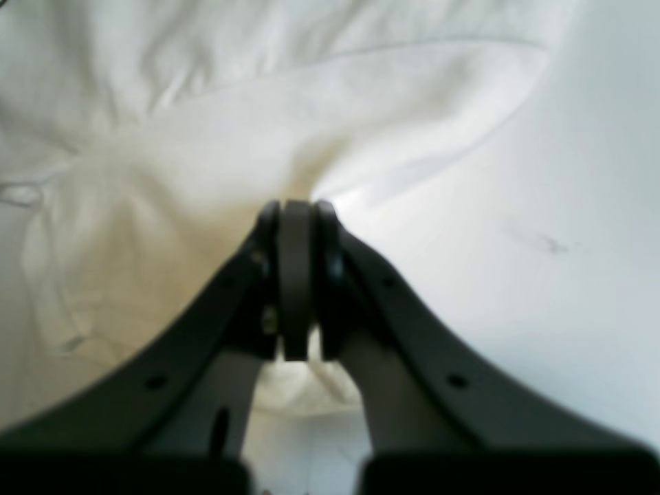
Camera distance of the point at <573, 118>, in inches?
The camera is 4.4 in from the point at <573, 118>.
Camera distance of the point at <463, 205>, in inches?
The camera is 4.7 in from the point at <463, 205>.
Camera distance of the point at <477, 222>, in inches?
The camera is 4.7 in from the point at <477, 222>.
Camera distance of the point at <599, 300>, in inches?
The camera is 4.3 in from the point at <599, 300>.
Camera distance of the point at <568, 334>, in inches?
The camera is 4.3 in from the point at <568, 334>.
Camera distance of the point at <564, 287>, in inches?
The camera is 4.4 in from the point at <564, 287>.
